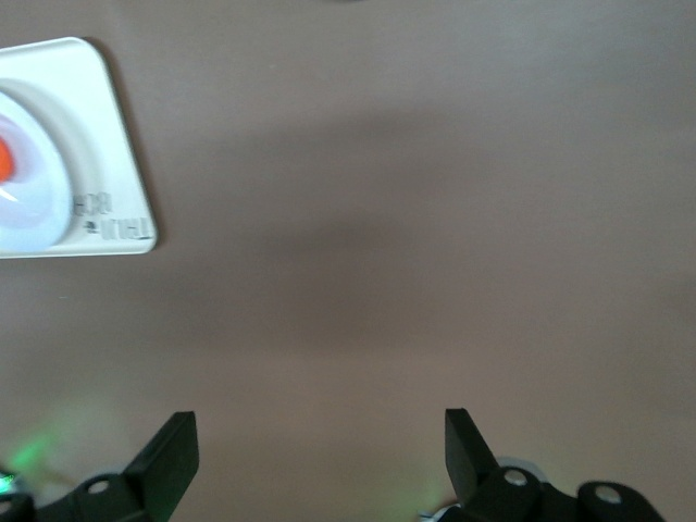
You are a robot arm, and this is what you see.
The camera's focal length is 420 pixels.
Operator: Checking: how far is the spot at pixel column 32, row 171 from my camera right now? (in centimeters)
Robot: Estimated at 56.8 cm.
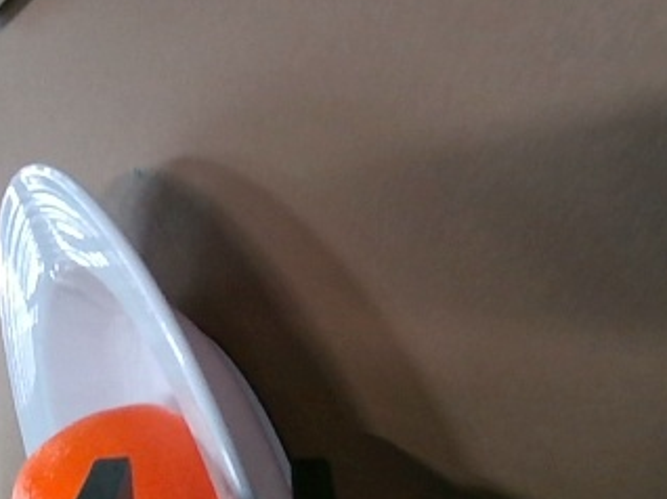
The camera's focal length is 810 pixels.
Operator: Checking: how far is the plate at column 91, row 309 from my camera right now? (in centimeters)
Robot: Estimated at 25.8 cm.
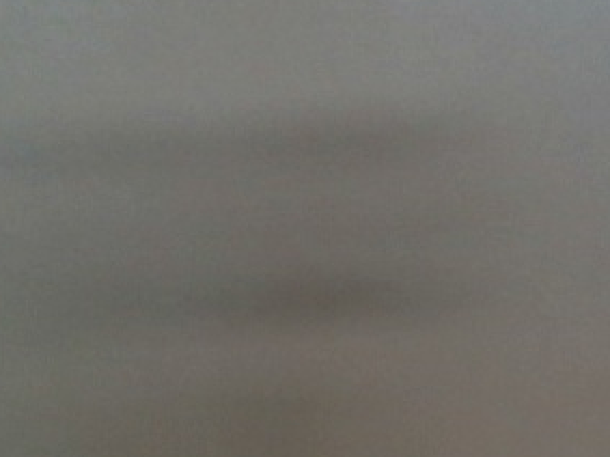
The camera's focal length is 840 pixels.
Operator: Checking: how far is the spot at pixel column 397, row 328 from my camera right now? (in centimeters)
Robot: Estimated at 60.4 cm.
